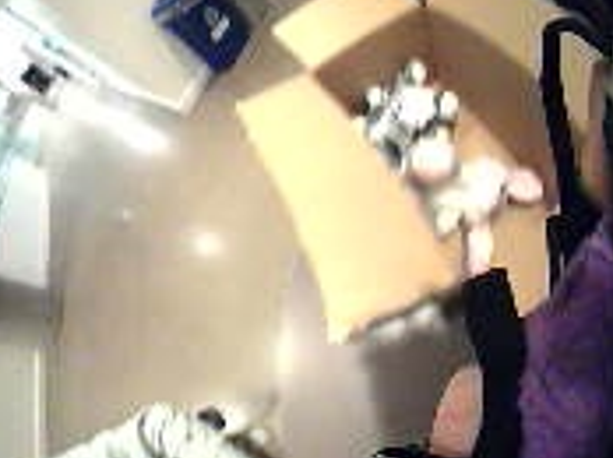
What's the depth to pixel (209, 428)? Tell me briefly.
About 44.0 cm from the camera.

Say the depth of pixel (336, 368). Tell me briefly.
Around 34.2 cm.

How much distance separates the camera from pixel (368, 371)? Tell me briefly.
Looks like 33.0 cm.

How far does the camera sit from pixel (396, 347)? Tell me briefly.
Depth: 33.1 cm.

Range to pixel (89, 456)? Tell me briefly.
Close to 31.2 cm.

